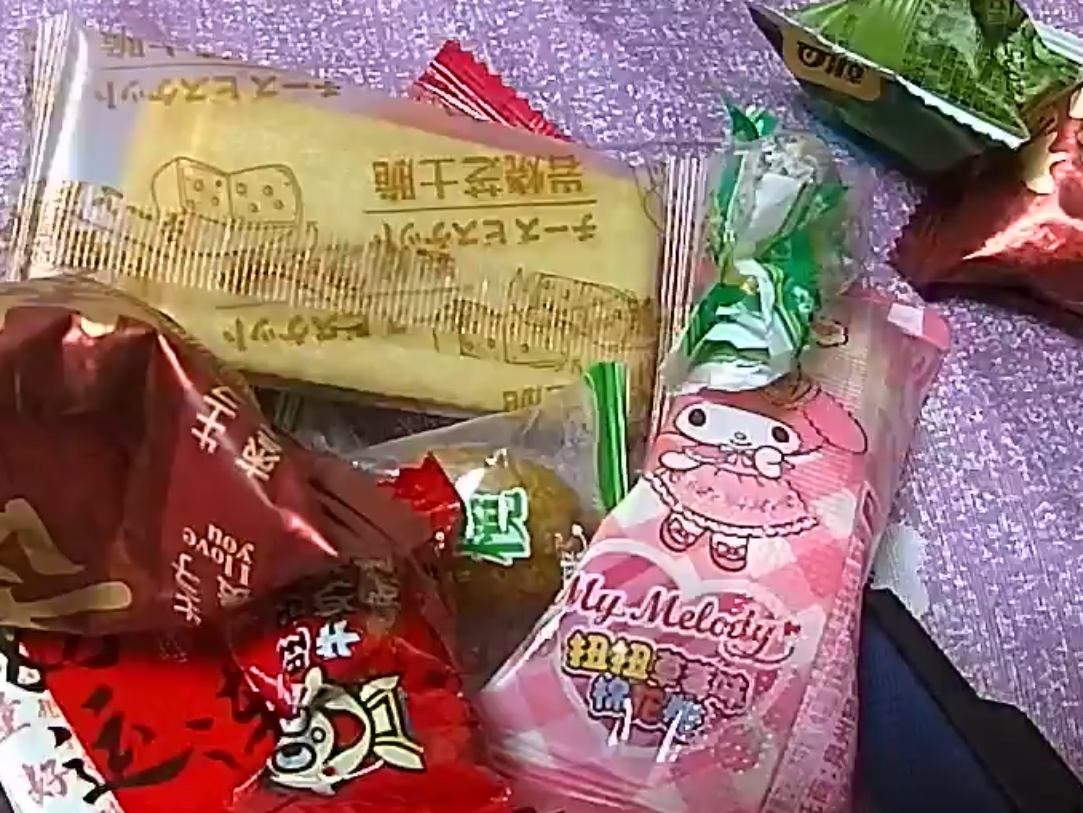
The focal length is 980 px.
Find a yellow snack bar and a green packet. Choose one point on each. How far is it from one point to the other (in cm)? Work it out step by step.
Yellow snack bar: at (333, 237), depth ~ 11.7 cm
Green packet: at (927, 63), depth ~ 13.6 cm
Difference in the image plane ~ 9.6 cm
Depth difference = 13.6 - 11.7 = 1.9 cm
Straight-line distance = sqrt(difference in the image plane**2 + depth difference**2) = sqrt(9.6**2 + 1.9**2) = 9.8 cm
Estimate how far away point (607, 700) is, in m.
0.090
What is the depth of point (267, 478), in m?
0.086
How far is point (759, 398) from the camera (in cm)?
10.8
